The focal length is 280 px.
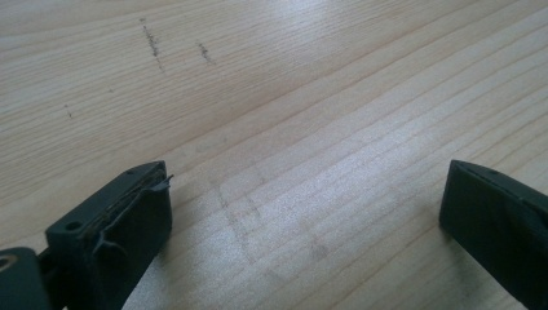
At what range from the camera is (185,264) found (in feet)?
0.300

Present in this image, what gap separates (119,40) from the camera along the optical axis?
137mm

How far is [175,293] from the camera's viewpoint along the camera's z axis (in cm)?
8.8

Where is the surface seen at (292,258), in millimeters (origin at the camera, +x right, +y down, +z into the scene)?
(6, 34, 92)

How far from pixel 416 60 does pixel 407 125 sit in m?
0.038

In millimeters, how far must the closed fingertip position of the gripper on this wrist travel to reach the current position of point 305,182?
11

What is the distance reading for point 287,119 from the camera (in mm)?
116

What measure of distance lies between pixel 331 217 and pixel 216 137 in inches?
2.11

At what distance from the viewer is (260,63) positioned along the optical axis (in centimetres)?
12.9

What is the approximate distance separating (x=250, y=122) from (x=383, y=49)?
0.243ft

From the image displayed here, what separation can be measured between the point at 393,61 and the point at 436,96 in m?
0.025

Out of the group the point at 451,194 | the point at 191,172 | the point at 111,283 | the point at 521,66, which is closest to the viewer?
the point at 111,283

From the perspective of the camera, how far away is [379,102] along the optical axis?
0.120 m

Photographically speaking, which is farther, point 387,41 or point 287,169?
point 387,41

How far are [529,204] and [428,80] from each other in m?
0.079

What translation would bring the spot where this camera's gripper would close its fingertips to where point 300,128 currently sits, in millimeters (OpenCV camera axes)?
(1, -18, 0)

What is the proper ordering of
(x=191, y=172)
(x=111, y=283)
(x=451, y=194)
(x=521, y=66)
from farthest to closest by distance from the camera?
(x=521, y=66)
(x=191, y=172)
(x=451, y=194)
(x=111, y=283)

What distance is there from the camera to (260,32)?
5.44 inches

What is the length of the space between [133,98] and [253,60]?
0.056 meters

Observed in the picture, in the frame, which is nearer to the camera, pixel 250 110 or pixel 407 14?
pixel 250 110

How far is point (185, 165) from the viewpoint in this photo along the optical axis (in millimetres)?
107

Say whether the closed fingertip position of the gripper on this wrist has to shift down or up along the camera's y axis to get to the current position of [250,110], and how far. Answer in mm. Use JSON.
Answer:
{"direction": "up", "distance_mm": 26}

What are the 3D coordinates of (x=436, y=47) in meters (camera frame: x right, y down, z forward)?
(0.078, -0.052, 0.134)

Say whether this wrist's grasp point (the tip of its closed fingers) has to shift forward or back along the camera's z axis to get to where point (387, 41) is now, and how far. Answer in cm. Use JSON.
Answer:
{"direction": "forward", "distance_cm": 2.2}

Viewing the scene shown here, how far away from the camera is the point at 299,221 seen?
0.319 feet

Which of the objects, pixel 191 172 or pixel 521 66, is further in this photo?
pixel 521 66

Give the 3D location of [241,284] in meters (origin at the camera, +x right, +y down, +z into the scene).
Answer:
(-0.011, 0.041, 0.089)
